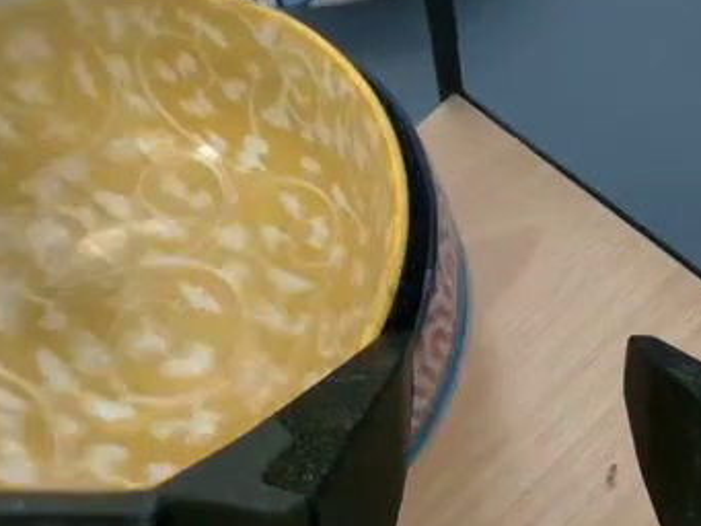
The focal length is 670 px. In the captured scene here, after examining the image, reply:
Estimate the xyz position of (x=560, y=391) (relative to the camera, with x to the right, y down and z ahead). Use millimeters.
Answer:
(62, 38, 191)

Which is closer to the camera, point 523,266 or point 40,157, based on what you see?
point 40,157

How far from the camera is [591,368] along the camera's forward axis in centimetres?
19.0

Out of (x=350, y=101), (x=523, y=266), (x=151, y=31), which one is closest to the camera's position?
(x=350, y=101)

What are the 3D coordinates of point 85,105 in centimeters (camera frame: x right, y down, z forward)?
(-6.0, -3.6, 16.5)

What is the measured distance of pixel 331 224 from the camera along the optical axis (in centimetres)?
15.0

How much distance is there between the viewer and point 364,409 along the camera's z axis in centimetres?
7.8

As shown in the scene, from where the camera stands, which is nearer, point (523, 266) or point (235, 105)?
point (235, 105)

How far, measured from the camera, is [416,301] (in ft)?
0.373

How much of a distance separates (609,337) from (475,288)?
45 mm

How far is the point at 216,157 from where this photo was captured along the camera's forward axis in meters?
0.165

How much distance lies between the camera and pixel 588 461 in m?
0.180

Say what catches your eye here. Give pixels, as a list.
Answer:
- board (617, 348)

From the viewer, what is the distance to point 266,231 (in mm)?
160

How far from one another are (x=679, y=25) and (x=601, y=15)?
36 mm

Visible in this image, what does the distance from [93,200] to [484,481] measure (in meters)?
0.125

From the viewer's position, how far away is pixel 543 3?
311 mm

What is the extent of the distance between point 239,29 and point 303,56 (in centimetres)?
1.7
